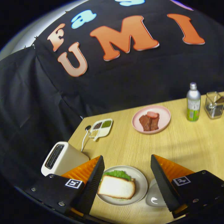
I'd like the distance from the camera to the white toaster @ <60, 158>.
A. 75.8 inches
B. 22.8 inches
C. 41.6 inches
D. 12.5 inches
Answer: D.
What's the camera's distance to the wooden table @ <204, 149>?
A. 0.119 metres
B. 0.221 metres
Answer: B.
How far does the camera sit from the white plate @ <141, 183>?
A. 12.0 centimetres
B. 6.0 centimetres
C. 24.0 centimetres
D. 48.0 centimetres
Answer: C.
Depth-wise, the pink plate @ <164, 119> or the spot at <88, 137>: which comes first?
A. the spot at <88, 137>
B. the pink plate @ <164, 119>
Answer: B.
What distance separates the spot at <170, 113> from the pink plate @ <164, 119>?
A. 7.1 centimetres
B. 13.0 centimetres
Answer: A.
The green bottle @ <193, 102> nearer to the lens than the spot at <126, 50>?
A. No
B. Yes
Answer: B.
